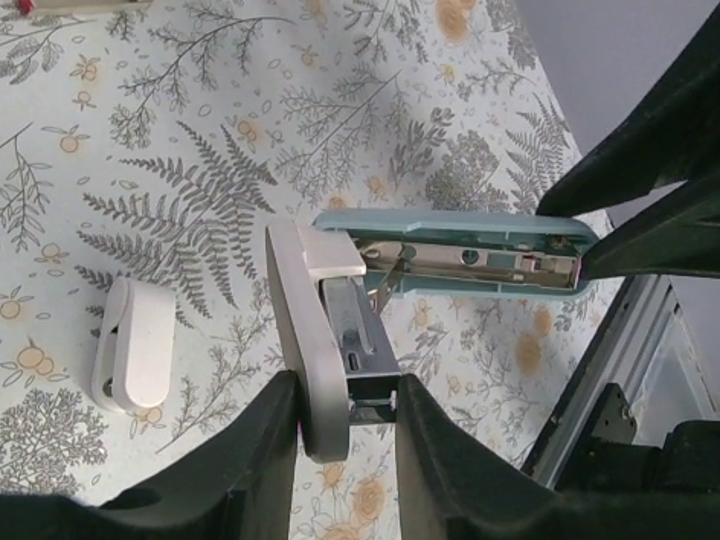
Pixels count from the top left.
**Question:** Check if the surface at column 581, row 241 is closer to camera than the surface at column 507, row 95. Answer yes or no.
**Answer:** yes

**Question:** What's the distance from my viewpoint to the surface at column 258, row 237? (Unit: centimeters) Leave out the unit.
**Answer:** 36.8

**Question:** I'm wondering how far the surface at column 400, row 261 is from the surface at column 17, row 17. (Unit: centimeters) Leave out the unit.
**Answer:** 24.0

